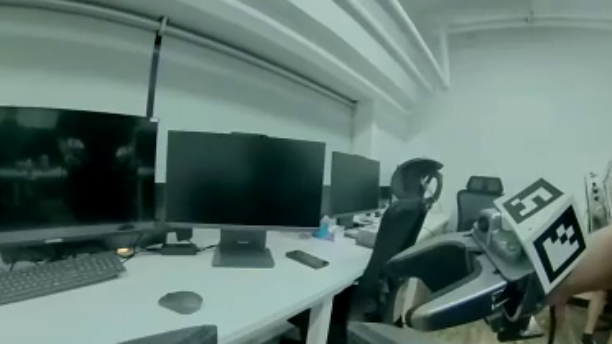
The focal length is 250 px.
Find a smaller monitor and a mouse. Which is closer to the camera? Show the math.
Smaller monitor: pixel (354, 175), depth ≈ 129.7 cm
Mouse: pixel (181, 300), depth ≈ 53.0 cm
Compare the depths: 53.0 < 129.7
Answer: mouse
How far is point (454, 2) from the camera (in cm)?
189.2
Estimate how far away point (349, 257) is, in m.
0.972
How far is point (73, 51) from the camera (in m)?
0.758
